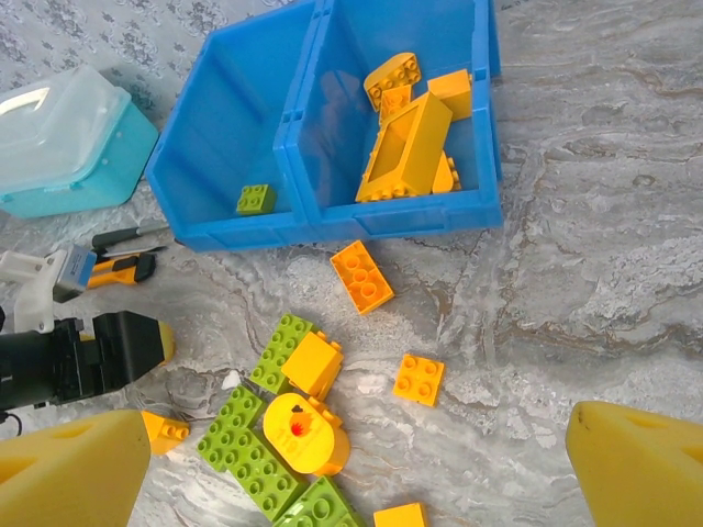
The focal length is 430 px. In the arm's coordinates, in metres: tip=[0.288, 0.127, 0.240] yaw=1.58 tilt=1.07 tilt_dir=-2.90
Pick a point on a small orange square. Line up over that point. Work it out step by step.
Small orange square: pixel (417, 379)
Where the gripper would land: (497, 498)
Error right in the image ≈ -0.040 m
Error up in the image ≈ 0.077 m
Image right, in the arm's axes = (cos(yaw), sin(yaw)) = (cos(1.58), sin(1.58)) = (-0.009, 1.000)
Image up, in the arm's axes = (-sin(yaw), cos(yaw)) = (-1.000, -0.009)
Move = error right × image right + error up × image up = -0.040 × (-0.009, 1.000) + 0.077 × (-1.000, -0.009) = (-0.077, -0.041) m
New position = tip + move = (0.288, 0.127) + (-0.077, -0.041) = (0.211, 0.086) m
Length of the move = √((-0.077)² + (-0.041)²) = 0.087 m
Already lined up (within 0.02 m)? 0.087 ≥ 0.02, so no
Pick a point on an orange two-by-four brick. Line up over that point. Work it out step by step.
Orange two-by-four brick: pixel (361, 276)
Where the gripper would land: (497, 498)
Error right in the image ≈ -0.077 m
Error up in the image ≈ 0.169 m
Image right, in the arm's axes = (cos(yaw), sin(yaw)) = (cos(1.58), sin(1.58)) = (-0.009, 1.000)
Image up, in the arm's axes = (-sin(yaw), cos(yaw)) = (-1.000, -0.009)
Move = error right × image right + error up × image up = -0.077 × (-0.009, 1.000) + 0.169 × (-1.000, -0.009) = (-0.168, -0.079) m
New position = tip + move = (0.288, 0.127) + (-0.168, -0.079) = (0.120, 0.048) m
Length of the move = √((-0.168)² + (-0.079)²) = 0.186 m
Already lined up (within 0.02 m)? 0.186 ≥ 0.02, so no
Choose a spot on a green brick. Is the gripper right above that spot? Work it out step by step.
Green brick: pixel (255, 198)
Where the gripper would land: (497, 498)
Error right in the image ≈ -0.187 m
Error up in the image ≈ 0.283 m
Image right, in the arm's axes = (cos(yaw), sin(yaw)) = (cos(1.58), sin(1.58)) = (-0.009, 1.000)
Image up, in the arm's axes = (-sin(yaw), cos(yaw)) = (-1.000, -0.009)
Move = error right × image right + error up × image up = -0.187 × (-0.009, 1.000) + 0.283 × (-1.000, -0.009) = (-0.281, -0.190) m
New position = tip + move = (0.288, 0.127) + (-0.281, -0.190) = (0.007, -0.063) m
Length of the move = √((-0.281)² + (-0.190)²) = 0.339 m
Lined up (within 0.02 m)? 0.339 ≥ 0.02, so no
